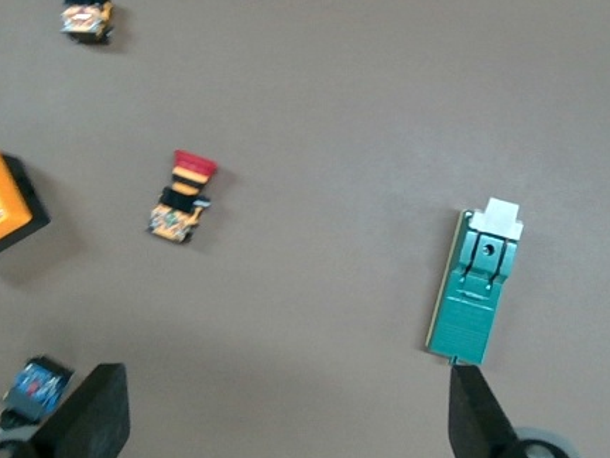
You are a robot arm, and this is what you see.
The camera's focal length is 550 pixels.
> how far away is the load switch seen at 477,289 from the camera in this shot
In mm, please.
That's 440 mm.
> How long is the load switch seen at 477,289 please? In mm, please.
About 138 mm, I think.
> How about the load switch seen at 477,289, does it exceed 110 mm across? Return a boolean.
False
